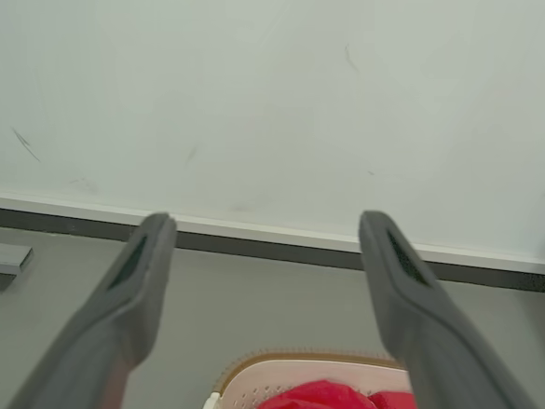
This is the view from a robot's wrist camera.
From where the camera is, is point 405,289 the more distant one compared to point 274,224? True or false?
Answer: False.
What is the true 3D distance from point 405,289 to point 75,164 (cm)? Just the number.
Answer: 72
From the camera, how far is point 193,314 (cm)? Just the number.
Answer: 70
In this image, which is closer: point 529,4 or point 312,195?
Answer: point 529,4
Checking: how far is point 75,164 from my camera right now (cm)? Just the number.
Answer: 72
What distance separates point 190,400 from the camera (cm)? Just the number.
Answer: 59
